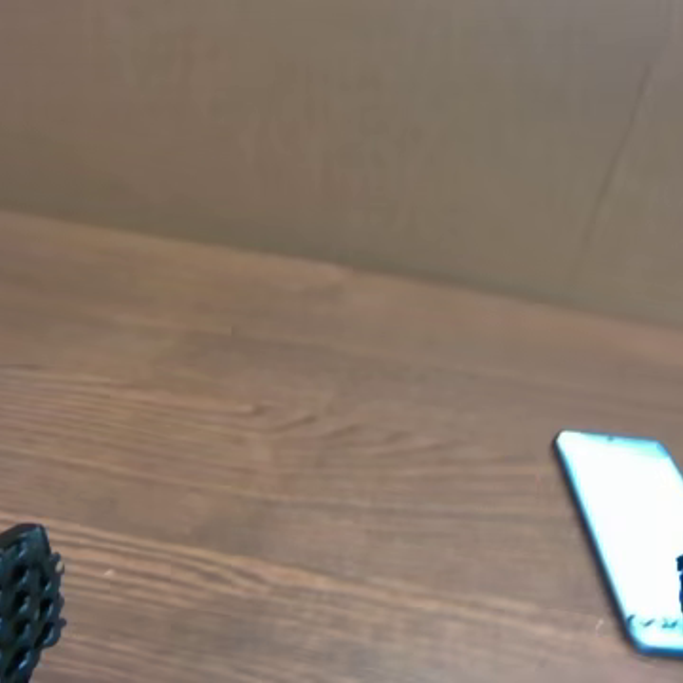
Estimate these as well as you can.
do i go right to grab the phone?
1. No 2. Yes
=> 2
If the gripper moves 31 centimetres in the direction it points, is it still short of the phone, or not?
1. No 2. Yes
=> 1
